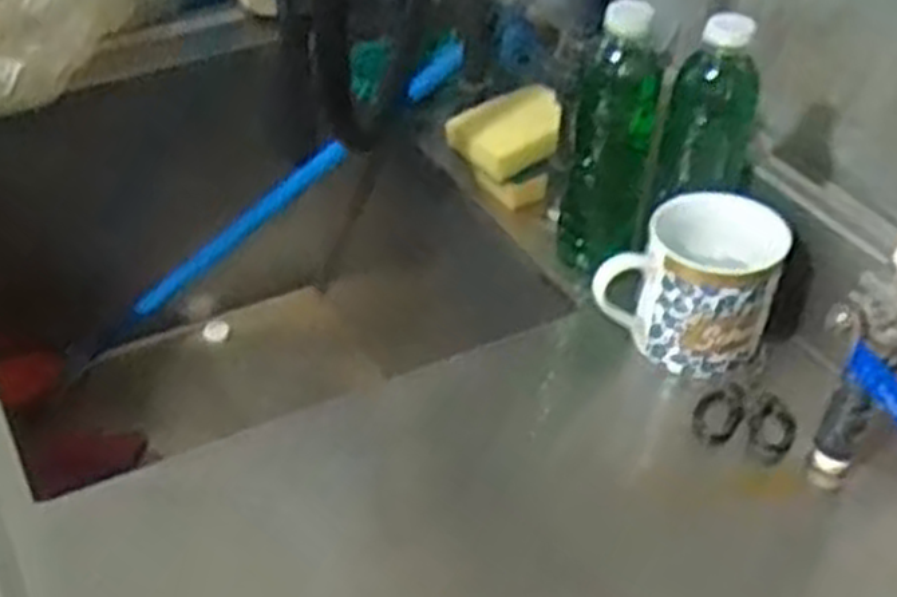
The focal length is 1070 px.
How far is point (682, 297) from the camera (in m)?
0.685
